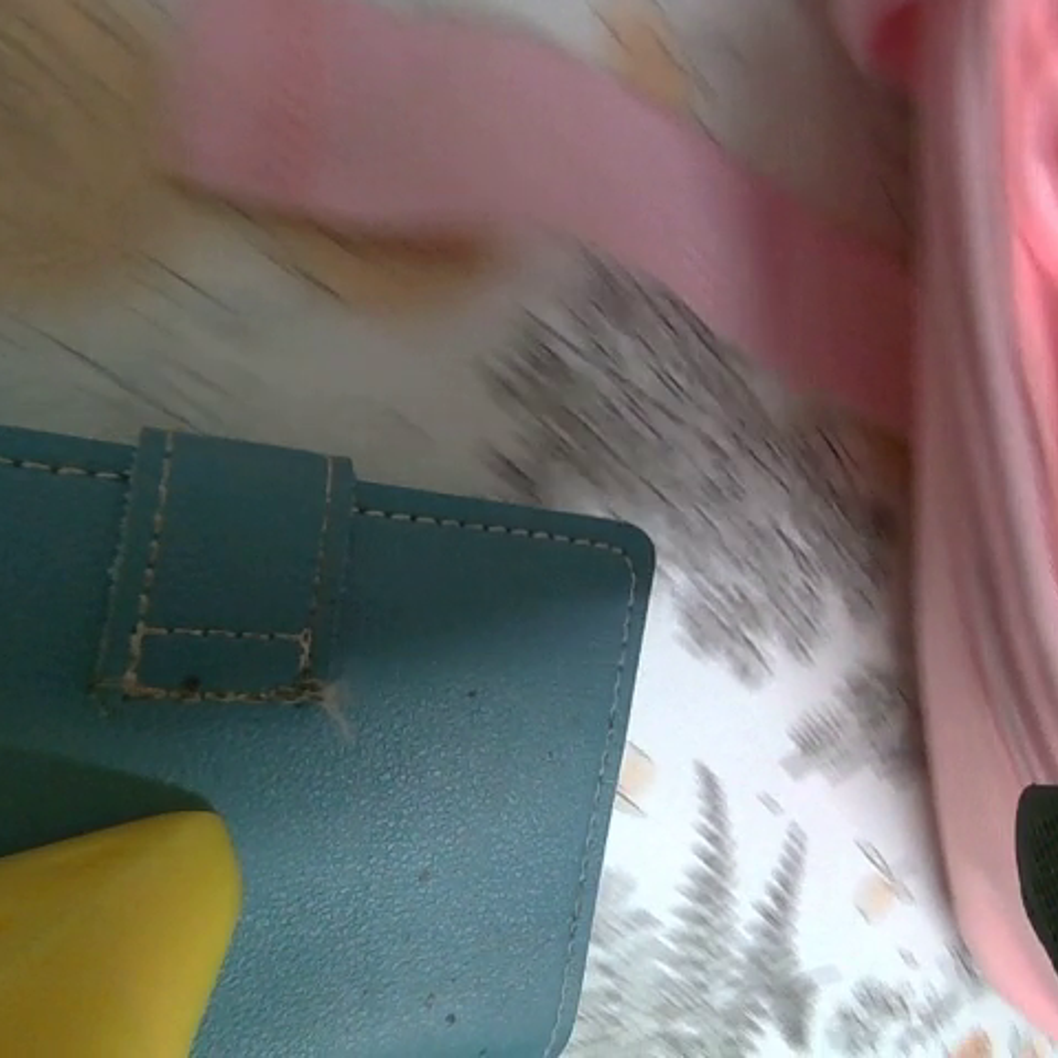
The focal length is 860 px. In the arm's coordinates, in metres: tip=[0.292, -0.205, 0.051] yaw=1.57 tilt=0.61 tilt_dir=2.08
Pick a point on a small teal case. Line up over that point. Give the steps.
Small teal case: pixel (327, 728)
Going straight down, the gripper lands at: (551, 774)
Offset right in the picture ≈ -0.027 m
Offset up in the picture ≈ 0.012 m
Picture right, in the arm's axes = (cos(yaw), sin(yaw)) = (cos(1.57), sin(1.57)) = (0.001, 1.000)
Picture up, in the arm's axes = (-sin(yaw), cos(yaw)) = (-1.000, 0.001)
Move = offset right · picture right + offset up · picture up = -0.027 · (0.001, 1.000) + 0.012 · (-1.000, 0.001) = (-0.012, -0.027) m
New position = tip + move = (0.292, -0.205) + (-0.012, -0.027) = (0.280, -0.232) m
Length of the move = √((-0.012)² + (-0.027)²) = 0.030 m
Lined up already (within 0.02 m)? 0.030 ≥ 0.02, so no
